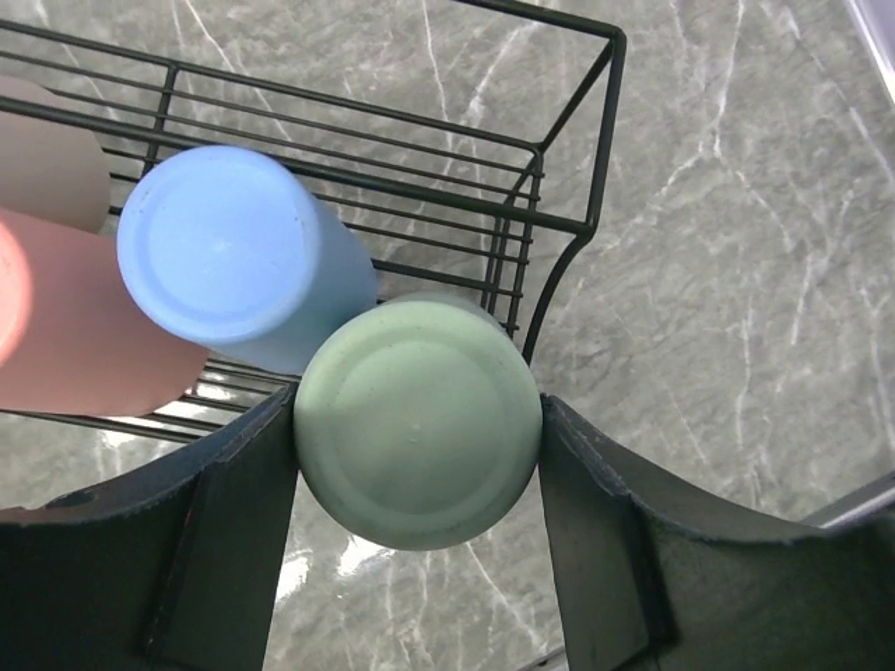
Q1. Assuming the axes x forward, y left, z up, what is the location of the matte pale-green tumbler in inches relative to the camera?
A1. (5.0, 0.3, -0.6)

